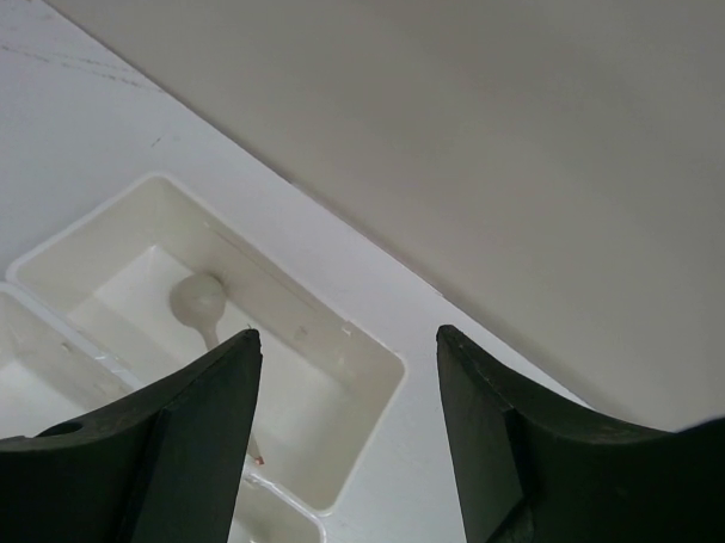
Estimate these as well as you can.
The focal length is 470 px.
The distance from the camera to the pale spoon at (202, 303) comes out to 40.8 cm.
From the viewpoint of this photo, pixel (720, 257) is 39.6 cm away.
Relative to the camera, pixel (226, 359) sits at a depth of 11.3 cm.
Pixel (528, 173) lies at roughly 42.3 cm from the camera.
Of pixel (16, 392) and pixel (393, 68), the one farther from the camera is pixel (393, 68).
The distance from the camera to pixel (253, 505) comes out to 32.6 cm.
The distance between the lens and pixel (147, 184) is 37.3 cm.
